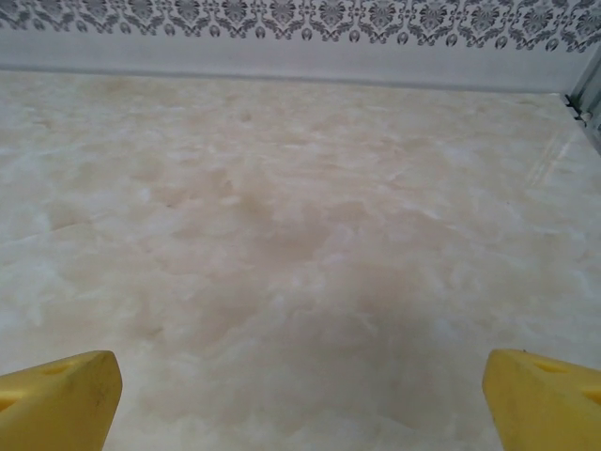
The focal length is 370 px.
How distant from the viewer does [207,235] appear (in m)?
0.304

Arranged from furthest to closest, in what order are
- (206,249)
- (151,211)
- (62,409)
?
(151,211), (206,249), (62,409)

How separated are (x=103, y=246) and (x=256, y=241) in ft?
0.406

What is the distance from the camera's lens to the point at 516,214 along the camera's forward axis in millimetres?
319

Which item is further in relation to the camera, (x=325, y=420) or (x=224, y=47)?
(x=224, y=47)

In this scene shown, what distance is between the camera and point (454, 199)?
332 millimetres

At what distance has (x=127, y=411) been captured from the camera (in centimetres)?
21.6

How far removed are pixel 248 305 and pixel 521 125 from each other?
36.1 cm

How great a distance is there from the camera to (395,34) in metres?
0.455

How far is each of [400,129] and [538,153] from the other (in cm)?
14.1

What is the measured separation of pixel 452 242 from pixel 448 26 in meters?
0.300

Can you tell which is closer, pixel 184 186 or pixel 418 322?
pixel 418 322

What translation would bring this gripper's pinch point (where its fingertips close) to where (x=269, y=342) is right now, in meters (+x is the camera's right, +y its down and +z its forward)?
(-0.021, 0.039, 0.151)

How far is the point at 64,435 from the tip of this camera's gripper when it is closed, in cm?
5.3

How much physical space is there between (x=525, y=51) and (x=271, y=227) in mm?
402

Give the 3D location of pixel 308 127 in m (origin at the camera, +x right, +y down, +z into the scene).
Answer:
(0.008, -0.112, 0.404)

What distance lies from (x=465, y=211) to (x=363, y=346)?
0.521 feet

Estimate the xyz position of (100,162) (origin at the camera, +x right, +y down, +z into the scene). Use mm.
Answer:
(-200, -67, 365)

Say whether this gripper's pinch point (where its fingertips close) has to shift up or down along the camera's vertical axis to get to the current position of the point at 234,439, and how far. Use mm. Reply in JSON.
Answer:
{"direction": "down", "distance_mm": 83}

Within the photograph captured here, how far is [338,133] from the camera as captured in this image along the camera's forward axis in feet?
1.301

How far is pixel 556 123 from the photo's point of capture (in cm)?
41.1

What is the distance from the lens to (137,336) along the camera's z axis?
24.7cm

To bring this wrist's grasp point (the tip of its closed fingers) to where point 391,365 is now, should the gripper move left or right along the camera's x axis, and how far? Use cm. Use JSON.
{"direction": "right", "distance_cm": 5.7}

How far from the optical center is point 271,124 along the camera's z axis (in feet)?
1.335

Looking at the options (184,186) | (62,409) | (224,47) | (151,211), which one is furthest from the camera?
(224,47)

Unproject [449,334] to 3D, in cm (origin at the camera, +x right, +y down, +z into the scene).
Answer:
(10.0, 7.1, 24.8)

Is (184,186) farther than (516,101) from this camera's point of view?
No
